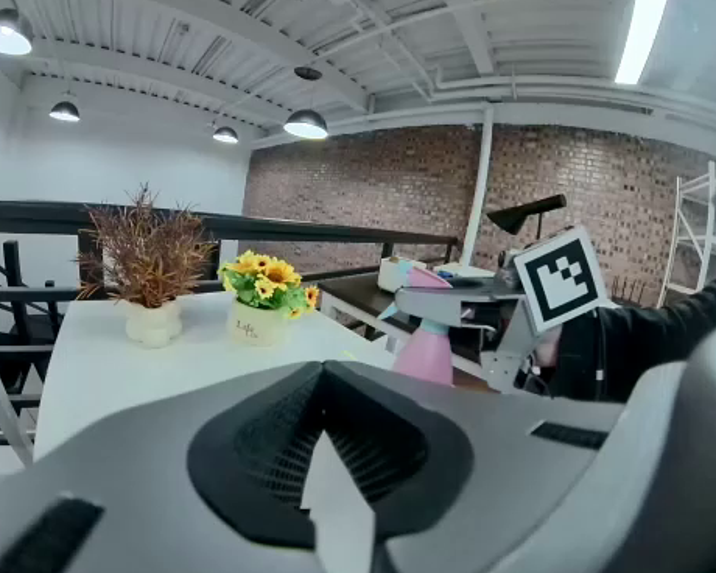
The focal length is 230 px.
The estimated depth of the bottle at [427, 349] from the camera is 0.27 metres.
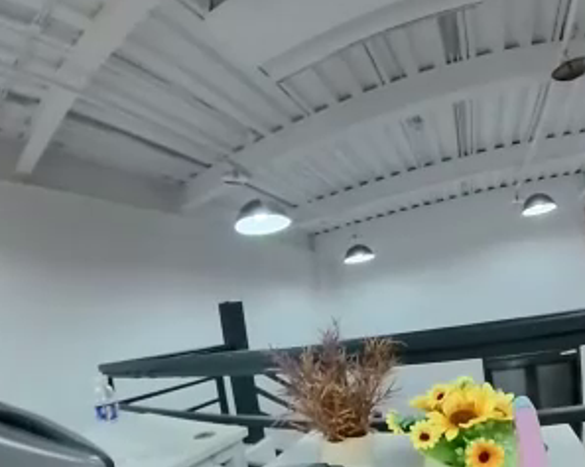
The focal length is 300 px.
The estimated depth of the bottle at [532, 456] from the camera is 0.10 metres.
